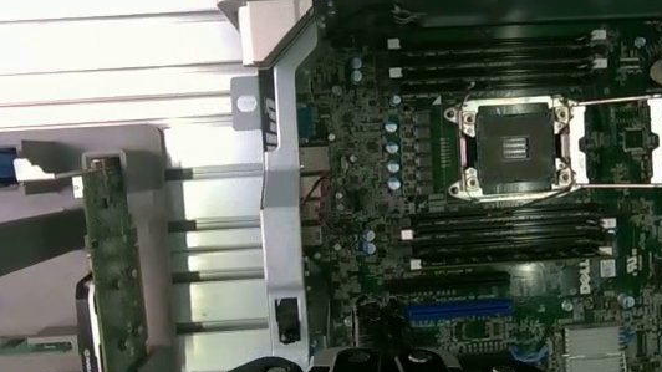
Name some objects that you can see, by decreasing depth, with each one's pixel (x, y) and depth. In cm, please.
1. blue plastic part: [522, 357], 36.4 cm
2. blue plastic part: [488, 306], 36.2 cm
3. blue plastic part: [306, 127], 35.1 cm

